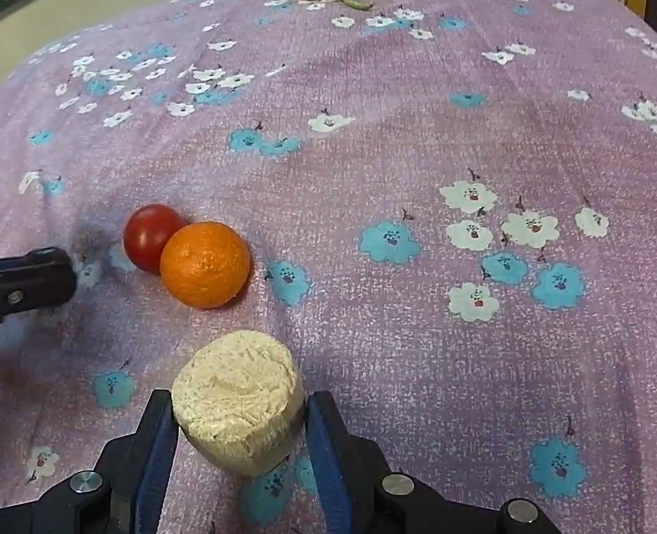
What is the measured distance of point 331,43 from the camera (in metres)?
0.321

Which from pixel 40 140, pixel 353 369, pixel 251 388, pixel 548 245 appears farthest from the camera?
pixel 40 140

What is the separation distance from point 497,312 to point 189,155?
0.187m

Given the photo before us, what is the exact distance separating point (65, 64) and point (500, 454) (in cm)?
54.7

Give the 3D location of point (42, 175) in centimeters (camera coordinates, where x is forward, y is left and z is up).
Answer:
(26.1, 20.8, 7.3)

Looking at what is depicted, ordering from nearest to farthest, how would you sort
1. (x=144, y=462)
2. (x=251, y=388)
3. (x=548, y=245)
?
(x=144, y=462)
(x=251, y=388)
(x=548, y=245)

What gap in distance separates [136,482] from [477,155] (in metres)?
0.210

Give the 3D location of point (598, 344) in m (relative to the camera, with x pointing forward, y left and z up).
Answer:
(0.142, -0.108, -0.027)

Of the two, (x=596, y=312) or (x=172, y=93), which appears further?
(x=172, y=93)

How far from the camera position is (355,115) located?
9.56 inches

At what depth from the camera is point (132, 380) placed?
152mm

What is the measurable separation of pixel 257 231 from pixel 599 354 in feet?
0.513

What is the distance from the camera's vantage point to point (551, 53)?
0.287 m

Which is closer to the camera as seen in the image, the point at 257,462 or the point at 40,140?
the point at 257,462

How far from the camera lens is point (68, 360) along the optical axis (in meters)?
0.160

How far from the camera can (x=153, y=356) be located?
0.519 ft

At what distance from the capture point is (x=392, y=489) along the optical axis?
0.077 m

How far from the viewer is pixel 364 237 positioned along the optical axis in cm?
18.5

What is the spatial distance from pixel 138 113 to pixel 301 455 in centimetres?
27.9

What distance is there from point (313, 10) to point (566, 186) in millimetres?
315

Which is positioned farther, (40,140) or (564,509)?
(40,140)

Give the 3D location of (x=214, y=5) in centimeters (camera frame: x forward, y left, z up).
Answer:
(45.4, 12.5, 33.3)

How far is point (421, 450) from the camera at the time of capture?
128 mm
